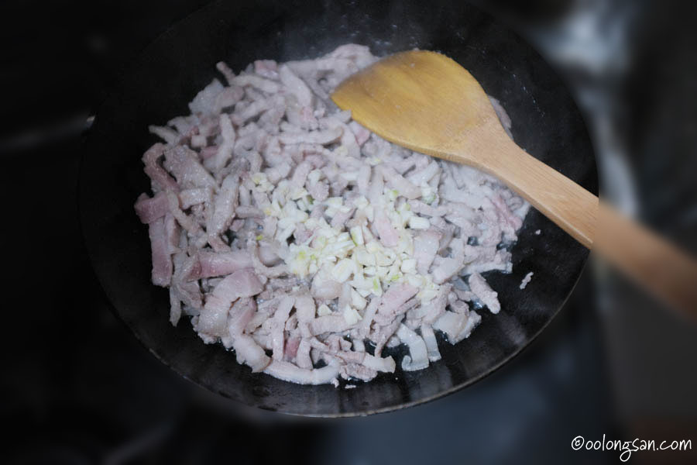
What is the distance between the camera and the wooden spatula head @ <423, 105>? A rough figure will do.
456 millimetres

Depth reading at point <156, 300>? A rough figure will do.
420 millimetres

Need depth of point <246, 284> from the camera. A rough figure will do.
417 millimetres

